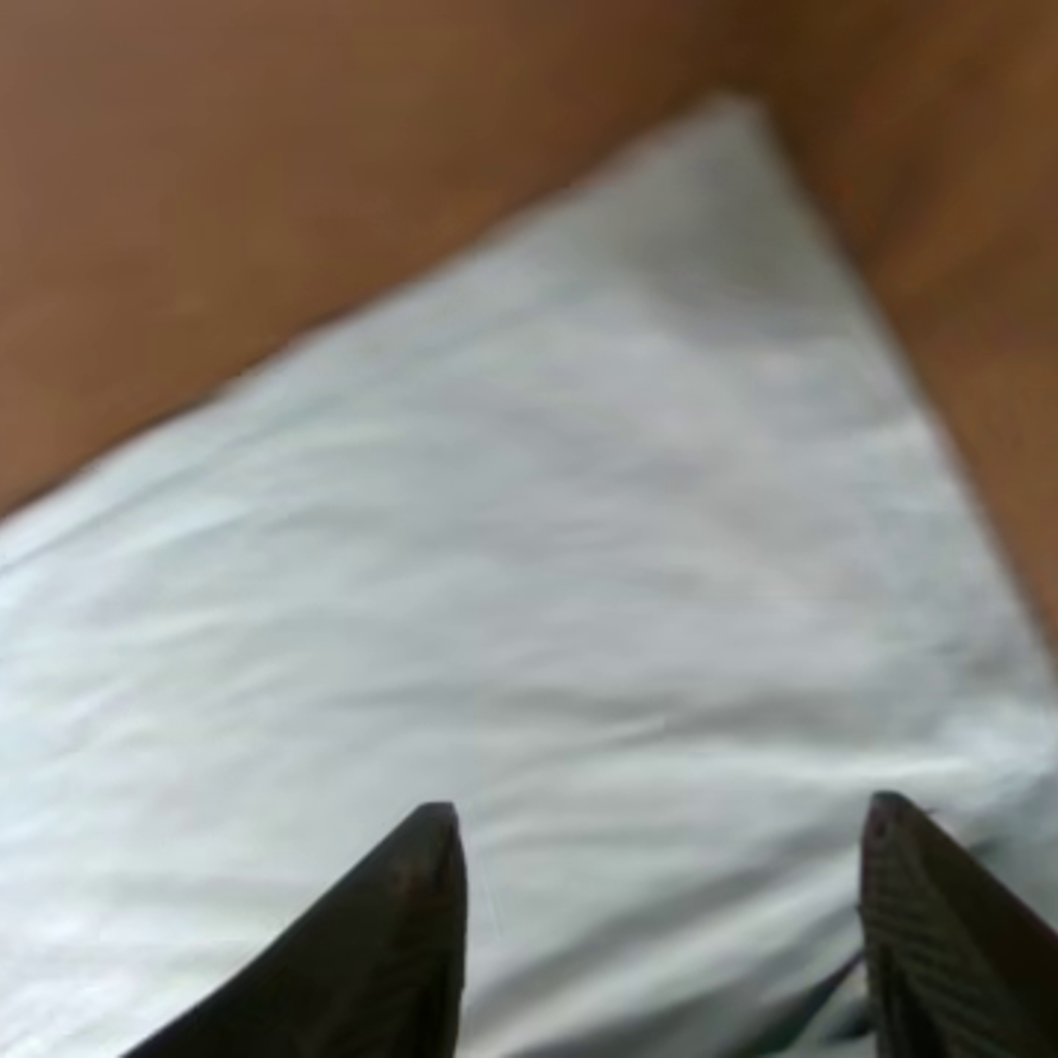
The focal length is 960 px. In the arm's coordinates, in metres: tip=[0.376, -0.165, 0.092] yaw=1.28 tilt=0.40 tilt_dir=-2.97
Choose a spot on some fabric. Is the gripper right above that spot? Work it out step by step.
Fabric: at (551, 568)
Going straight down, the gripper lands at: (753, 658)
Gap right in the picture ≈ -0.044 m
Gap up in the picture ≈ 0.018 m
Picture right, in the arm's axes = (cos(yaw), sin(yaw)) = (cos(1.28), sin(1.28)) = (0.287, 0.958)
Picture up, in the arm's axes = (-sin(yaw), cos(yaw)) = (-0.958, 0.287)
Move = gap right × picture right + gap up × picture up = -0.044 × (0.287, 0.958) + 0.018 × (-0.958, 0.287) = (-0.030, -0.037) m
New position = tip + move = (0.376, -0.165) + (-0.030, -0.037) = (0.346, -0.202) m
Distance to move = √((-0.030)² + (-0.037)²) = 0.048 m
Lined up (within 0.02 m)? 0.048 ≥ 0.02, so no
